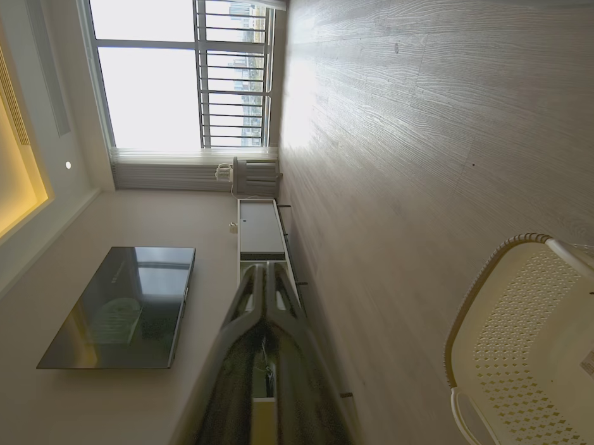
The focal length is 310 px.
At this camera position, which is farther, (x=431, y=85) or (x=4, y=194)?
(x=4, y=194)

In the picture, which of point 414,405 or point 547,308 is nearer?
point 547,308

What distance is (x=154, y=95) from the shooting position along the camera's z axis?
11.220ft

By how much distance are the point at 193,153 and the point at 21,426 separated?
2.877 metres

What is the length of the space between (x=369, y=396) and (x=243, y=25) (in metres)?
3.523

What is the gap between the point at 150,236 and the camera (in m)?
2.756

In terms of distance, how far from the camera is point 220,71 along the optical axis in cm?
341.3

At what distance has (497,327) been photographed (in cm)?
48.4

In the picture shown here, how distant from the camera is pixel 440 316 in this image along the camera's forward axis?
810 mm

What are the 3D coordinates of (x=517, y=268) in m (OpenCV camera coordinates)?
(0.284, 0.061, 0.434)

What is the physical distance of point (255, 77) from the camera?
3477 millimetres

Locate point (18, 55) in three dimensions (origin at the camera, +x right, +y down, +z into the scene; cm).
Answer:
(-254.7, -154.5, 253.4)

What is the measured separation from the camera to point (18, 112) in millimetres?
2498

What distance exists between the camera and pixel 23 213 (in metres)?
2.589

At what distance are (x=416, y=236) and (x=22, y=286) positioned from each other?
2.775m

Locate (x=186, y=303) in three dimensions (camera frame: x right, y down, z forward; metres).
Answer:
(-0.760, 0.561, 2.093)

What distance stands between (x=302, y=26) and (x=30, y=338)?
280.8cm

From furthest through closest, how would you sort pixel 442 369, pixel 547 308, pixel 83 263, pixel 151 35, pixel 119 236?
pixel 151 35, pixel 119 236, pixel 83 263, pixel 442 369, pixel 547 308

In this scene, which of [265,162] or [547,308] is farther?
[265,162]

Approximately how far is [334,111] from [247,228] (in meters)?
1.102

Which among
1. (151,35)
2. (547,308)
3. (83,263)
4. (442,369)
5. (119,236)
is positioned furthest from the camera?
(151,35)

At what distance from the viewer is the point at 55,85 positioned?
298.0 cm

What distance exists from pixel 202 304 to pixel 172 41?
2861 mm
